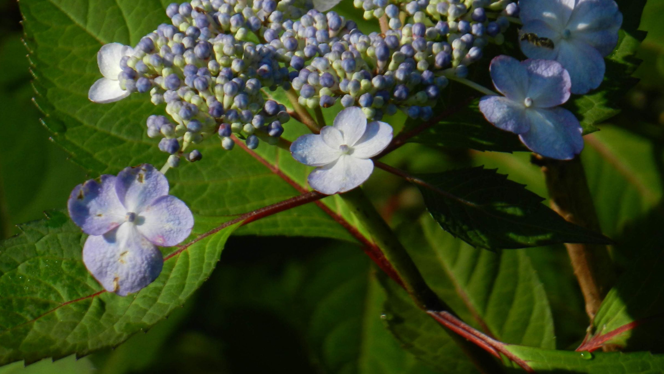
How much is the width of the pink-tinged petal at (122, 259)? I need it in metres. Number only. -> 0.017
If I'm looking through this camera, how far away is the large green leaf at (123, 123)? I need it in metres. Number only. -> 0.261
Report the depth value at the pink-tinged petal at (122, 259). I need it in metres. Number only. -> 0.216
